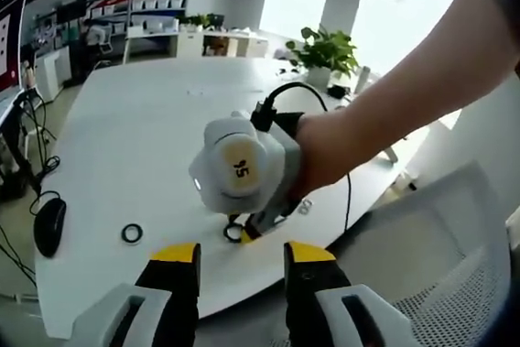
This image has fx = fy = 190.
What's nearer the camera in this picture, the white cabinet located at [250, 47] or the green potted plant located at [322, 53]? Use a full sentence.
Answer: Comparing the white cabinet located at [250, 47] and the green potted plant located at [322, 53], the smaller distance from the camera belongs to the green potted plant.
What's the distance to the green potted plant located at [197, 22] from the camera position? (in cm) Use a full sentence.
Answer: The camera sees the green potted plant located at [197, 22] at a depth of 258.4 centimeters.
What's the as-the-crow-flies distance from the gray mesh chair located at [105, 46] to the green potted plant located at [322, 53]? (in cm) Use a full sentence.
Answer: The vector from the gray mesh chair located at [105, 46] to the green potted plant located at [322, 53] has a length of 401.5 centimeters.
